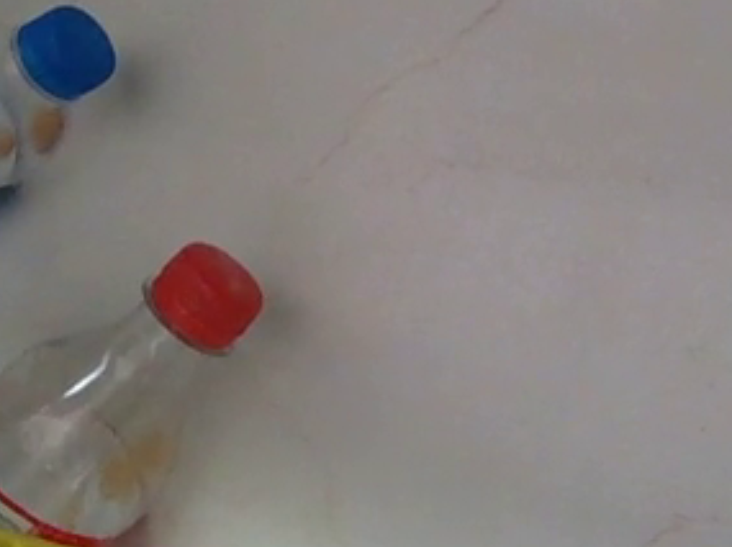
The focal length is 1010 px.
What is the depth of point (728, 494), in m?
0.248
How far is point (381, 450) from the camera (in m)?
0.296
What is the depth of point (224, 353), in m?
0.307
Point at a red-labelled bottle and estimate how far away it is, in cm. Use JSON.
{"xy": [62, 450], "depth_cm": 28.5}
